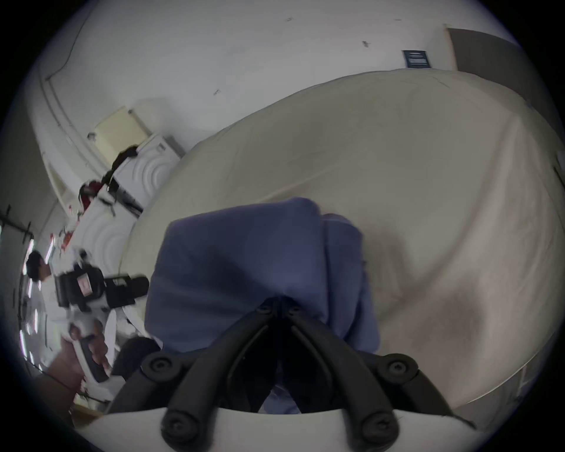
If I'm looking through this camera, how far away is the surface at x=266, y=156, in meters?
I'd estimate 0.288 m.

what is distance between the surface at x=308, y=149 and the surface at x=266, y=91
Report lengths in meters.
The distance is about 0.951 m.

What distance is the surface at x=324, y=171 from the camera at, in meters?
The depth is 0.195 m.

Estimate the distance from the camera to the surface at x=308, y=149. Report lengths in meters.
The camera is 0.239 m from the surface at x=308, y=149.

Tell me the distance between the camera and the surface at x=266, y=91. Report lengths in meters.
Close to 0.827 m.

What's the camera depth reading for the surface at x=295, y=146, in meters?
About 0.260 m.

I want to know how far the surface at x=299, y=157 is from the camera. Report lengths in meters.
Looks like 0.237 m.

